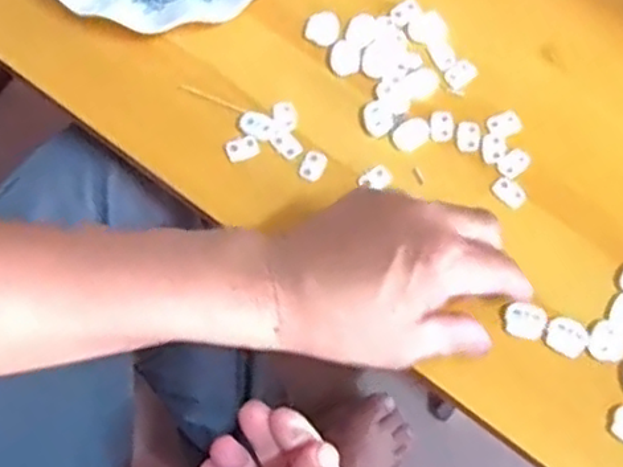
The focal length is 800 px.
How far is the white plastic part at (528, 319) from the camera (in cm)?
43.8
